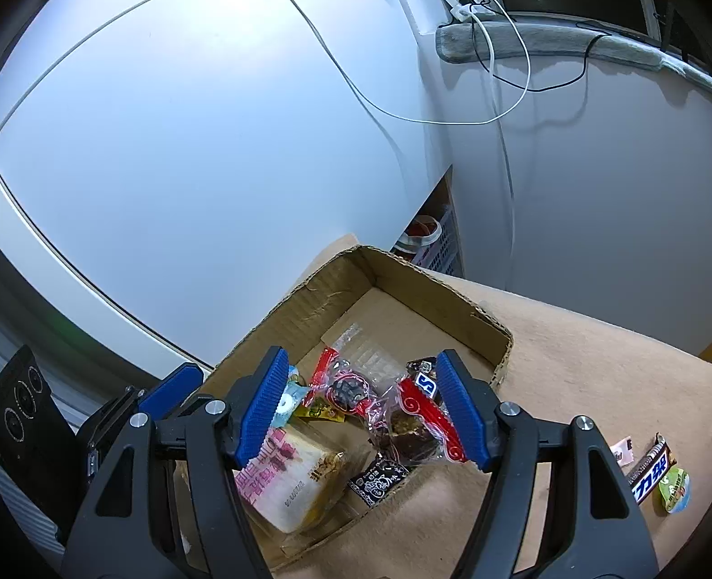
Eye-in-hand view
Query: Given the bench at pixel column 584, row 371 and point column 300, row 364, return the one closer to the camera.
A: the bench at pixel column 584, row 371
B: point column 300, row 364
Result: A
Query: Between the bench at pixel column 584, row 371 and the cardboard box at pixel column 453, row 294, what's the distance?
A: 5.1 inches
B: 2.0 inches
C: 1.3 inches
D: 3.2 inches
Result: A
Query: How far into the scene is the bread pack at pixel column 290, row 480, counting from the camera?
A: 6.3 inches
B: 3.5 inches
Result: A
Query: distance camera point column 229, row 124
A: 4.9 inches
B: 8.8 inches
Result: B
